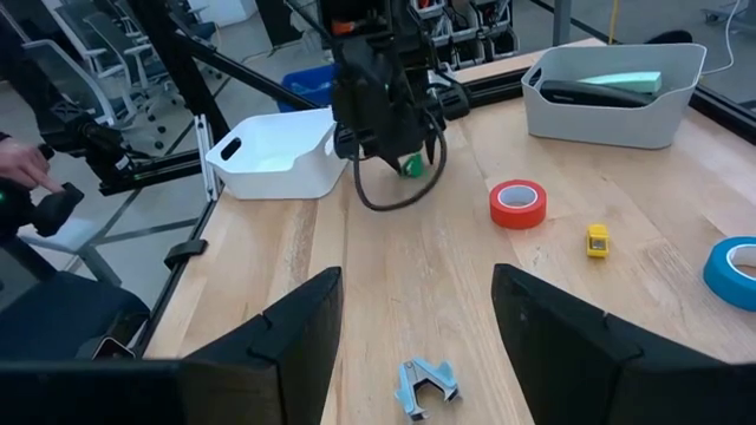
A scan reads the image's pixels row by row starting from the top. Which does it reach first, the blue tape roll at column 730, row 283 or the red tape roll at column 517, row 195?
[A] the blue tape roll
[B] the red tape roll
[B]
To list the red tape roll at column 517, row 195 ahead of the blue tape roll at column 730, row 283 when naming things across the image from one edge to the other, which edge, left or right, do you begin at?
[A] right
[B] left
[B]
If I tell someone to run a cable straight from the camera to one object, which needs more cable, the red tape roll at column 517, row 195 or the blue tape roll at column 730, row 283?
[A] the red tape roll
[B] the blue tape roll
[A]
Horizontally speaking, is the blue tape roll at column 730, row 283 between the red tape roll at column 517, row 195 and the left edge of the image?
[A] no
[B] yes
[A]
